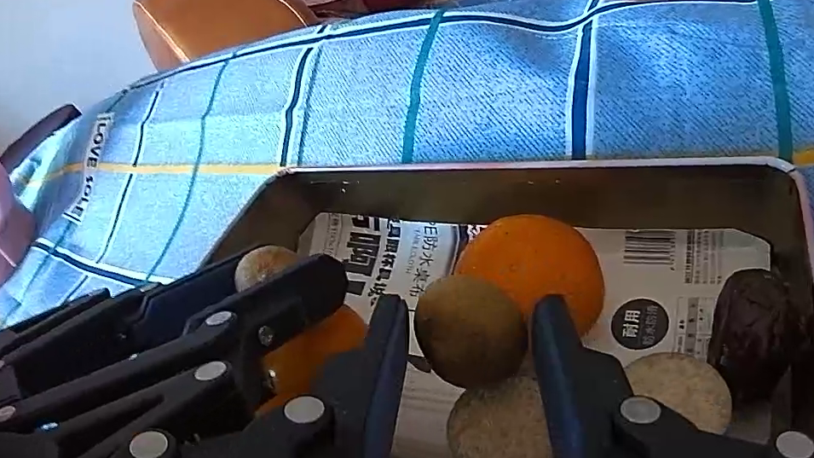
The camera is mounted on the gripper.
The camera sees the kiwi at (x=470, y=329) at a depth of 10.7 centimetres.
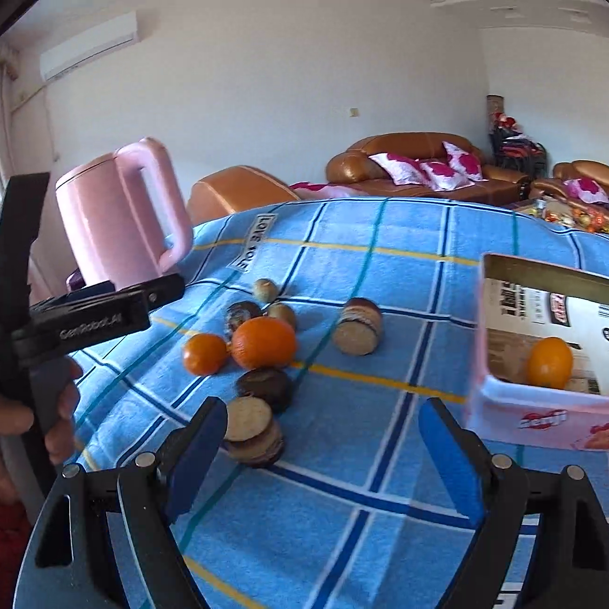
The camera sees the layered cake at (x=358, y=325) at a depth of 19.9 centimetres.
